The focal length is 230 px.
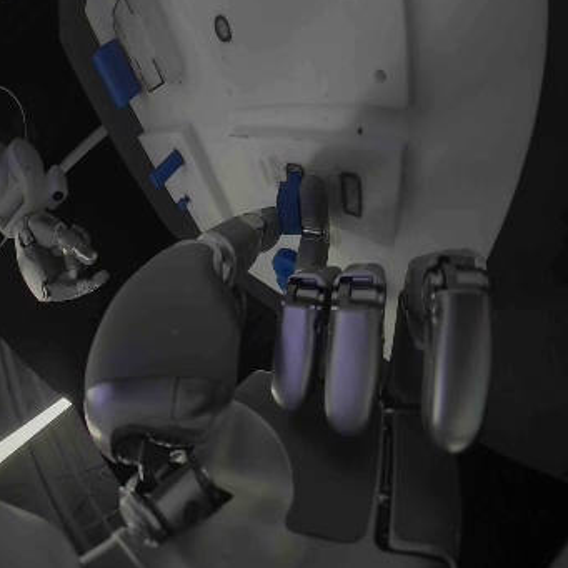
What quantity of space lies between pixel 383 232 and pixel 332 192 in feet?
0.114

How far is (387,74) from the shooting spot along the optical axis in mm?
63

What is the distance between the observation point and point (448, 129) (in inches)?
2.69

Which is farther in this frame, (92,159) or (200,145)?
(92,159)

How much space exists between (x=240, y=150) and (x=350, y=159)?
0.278ft

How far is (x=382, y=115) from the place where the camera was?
0.273 feet

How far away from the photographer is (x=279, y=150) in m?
0.127

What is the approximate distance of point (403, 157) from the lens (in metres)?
0.089

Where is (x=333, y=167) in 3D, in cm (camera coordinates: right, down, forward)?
(2.7, -4.9, 11.1)

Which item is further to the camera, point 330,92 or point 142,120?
point 142,120

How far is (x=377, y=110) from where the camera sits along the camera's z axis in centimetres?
8.3

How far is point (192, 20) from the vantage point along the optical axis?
0.093 metres

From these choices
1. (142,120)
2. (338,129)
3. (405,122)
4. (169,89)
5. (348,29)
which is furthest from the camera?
(142,120)

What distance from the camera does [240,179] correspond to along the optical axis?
19.1 cm

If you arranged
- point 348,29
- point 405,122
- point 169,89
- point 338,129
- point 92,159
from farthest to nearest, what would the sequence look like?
point 92,159 → point 169,89 → point 338,129 → point 405,122 → point 348,29

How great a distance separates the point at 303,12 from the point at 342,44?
0.74 inches

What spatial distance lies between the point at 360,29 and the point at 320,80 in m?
0.027

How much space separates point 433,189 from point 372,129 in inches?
1.48

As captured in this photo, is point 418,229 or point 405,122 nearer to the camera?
point 405,122

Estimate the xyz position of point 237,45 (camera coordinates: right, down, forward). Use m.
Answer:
(-0.023, -0.098, 0.087)

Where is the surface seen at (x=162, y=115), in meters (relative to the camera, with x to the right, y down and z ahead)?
(-0.134, -0.146, 0.195)

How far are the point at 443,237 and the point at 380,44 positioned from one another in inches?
3.31

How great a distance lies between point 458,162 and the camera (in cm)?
7.4
